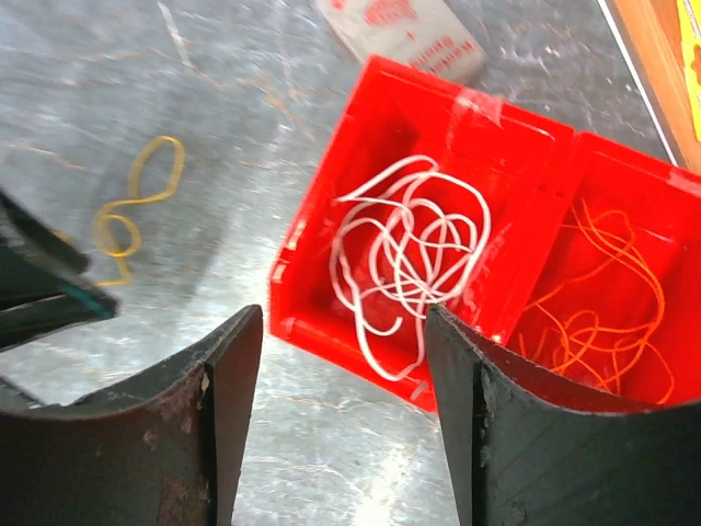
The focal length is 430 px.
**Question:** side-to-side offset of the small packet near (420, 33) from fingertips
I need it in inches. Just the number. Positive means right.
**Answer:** +2.1

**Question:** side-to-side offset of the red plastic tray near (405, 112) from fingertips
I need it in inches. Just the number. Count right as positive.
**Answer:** +1.5

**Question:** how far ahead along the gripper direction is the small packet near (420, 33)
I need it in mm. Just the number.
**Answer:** 222

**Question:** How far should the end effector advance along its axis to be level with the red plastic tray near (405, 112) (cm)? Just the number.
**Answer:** 15.3

